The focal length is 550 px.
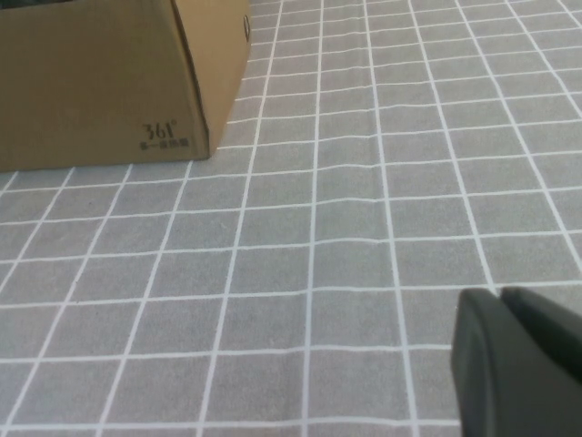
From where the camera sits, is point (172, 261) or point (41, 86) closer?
point (172, 261)

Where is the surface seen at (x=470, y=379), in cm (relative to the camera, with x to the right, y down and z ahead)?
(2.8, 2.3, 8.2)

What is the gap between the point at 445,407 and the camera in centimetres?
24.4

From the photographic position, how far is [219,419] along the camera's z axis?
0.25 metres

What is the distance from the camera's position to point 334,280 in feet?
1.01

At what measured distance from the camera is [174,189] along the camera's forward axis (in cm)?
39.6

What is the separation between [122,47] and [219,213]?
0.13 meters

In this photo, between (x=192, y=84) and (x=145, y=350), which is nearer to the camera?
(x=145, y=350)

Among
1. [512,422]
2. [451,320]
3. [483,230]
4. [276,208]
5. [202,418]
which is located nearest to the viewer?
[512,422]

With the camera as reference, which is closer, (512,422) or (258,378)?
(512,422)

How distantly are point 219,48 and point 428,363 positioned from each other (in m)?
0.30

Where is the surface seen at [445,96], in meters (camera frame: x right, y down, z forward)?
(0.131, -0.105, 0.447)

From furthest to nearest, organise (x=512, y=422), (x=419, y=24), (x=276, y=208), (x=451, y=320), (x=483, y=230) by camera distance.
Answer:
1. (x=419, y=24)
2. (x=276, y=208)
3. (x=483, y=230)
4. (x=451, y=320)
5. (x=512, y=422)

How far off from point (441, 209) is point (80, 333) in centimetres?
22.6

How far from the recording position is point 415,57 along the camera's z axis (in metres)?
0.51

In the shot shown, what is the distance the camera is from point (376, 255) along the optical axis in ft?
1.05

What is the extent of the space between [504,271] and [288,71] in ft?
0.99

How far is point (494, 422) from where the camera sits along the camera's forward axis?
67 mm

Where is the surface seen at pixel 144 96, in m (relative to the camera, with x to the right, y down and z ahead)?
(-0.098, -0.091, 0.385)

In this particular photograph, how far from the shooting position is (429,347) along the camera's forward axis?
0.27 metres

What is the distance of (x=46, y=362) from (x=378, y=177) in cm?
23.4

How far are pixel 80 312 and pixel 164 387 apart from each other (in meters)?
0.08

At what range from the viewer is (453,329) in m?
0.28
